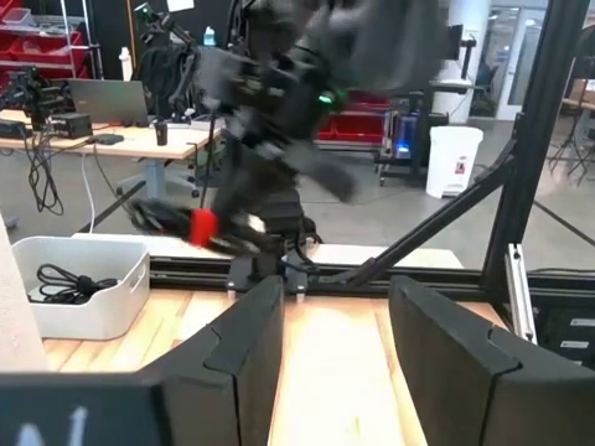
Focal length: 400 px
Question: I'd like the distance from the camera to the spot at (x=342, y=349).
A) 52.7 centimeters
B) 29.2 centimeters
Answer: A)

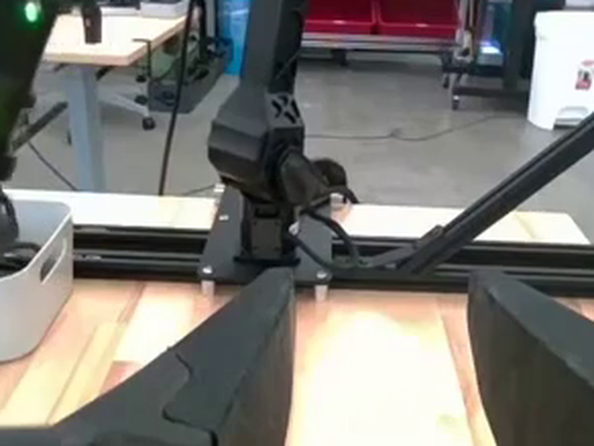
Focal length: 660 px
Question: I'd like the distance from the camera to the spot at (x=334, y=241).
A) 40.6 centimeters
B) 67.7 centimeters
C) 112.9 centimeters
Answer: B)

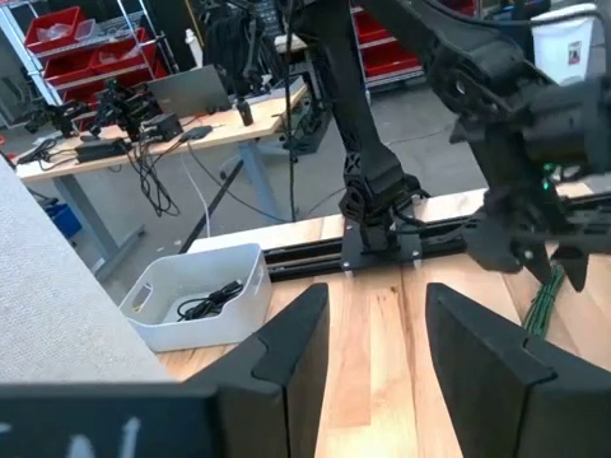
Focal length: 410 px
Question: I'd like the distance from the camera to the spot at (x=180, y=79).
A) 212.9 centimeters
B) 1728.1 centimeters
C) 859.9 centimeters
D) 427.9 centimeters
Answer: A)

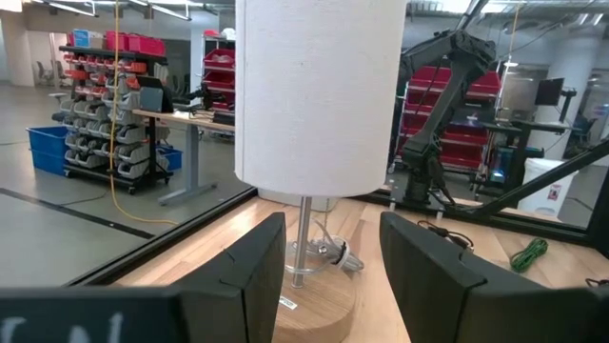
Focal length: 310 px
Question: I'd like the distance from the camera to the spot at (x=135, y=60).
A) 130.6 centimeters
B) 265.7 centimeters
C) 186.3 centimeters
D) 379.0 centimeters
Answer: B)

